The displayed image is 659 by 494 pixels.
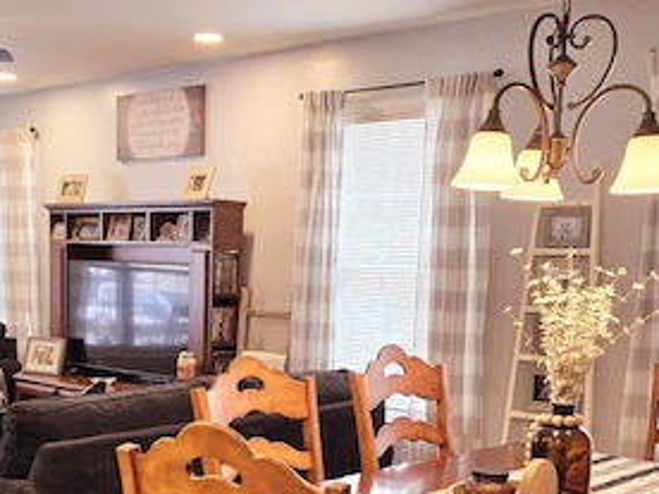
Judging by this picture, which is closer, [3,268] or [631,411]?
[631,411]

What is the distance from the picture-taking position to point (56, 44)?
5354 millimetres

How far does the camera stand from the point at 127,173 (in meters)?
6.24

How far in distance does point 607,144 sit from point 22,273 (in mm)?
4133

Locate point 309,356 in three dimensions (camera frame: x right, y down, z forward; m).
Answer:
(-0.11, 0.59, 5.10)

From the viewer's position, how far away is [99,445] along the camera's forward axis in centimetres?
295

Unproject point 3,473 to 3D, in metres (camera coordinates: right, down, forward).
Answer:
(-1.05, 0.72, 2.98)

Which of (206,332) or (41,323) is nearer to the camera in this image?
(206,332)

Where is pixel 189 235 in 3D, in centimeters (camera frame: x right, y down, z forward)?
(-81, -6, 558)

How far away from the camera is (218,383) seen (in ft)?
8.66

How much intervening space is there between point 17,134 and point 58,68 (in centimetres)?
91

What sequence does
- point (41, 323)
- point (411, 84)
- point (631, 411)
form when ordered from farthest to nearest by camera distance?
point (41, 323) → point (411, 84) → point (631, 411)

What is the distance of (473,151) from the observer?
241 cm

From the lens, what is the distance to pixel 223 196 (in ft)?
18.6

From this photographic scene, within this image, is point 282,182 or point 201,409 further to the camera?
point 282,182

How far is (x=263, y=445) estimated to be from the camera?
2.54 metres

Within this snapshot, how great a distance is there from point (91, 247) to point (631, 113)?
3569mm

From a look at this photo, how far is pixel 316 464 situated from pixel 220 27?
9.37ft

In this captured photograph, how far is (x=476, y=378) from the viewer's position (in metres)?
4.49

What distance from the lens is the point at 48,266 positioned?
6568 millimetres

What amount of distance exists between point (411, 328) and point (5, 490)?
2437 mm

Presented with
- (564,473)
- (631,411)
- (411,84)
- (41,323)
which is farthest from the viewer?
(41,323)

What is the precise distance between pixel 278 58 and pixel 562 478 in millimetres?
3702
